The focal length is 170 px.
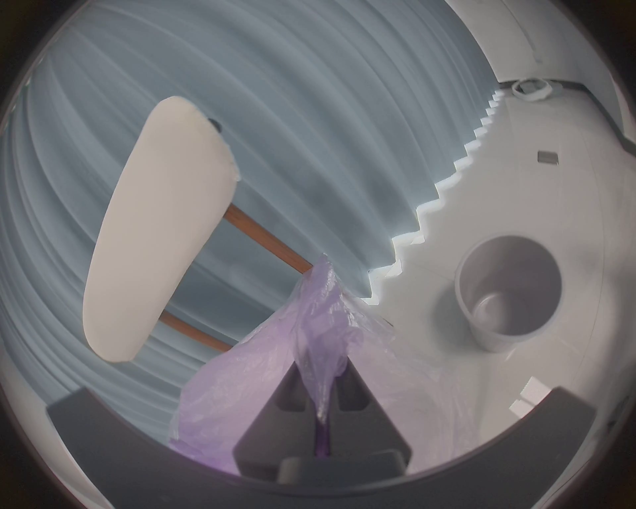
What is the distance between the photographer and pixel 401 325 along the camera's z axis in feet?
1.765

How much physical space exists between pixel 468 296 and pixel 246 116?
2.567 feet

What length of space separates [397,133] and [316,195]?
1.431 ft

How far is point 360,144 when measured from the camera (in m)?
0.502

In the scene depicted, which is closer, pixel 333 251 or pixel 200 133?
pixel 200 133

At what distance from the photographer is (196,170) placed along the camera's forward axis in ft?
0.467

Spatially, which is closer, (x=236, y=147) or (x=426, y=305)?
(x=236, y=147)

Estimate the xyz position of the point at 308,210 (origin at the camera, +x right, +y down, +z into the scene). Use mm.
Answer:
(-31, -147, 546)

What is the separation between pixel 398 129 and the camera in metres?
0.542

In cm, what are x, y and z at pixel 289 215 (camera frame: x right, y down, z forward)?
(-8.0, -11.5, 47.7)

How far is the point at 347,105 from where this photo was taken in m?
0.425

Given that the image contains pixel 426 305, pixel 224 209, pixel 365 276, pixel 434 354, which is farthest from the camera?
pixel 365 276

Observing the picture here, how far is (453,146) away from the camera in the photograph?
666 mm

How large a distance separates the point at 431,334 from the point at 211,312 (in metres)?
0.690

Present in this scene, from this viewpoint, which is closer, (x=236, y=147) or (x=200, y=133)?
(x=200, y=133)

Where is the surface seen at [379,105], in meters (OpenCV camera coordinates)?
(0.232, -0.567, 0.496)

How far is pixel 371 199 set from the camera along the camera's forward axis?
0.632 meters

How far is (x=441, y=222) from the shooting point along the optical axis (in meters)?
0.663

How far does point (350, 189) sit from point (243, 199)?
0.354m

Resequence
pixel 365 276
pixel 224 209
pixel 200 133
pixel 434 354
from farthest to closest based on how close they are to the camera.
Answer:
pixel 365 276 > pixel 434 354 > pixel 224 209 > pixel 200 133

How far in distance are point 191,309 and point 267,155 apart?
513 millimetres

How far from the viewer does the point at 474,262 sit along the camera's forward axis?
0.309 meters

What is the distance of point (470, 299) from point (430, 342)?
0.596ft
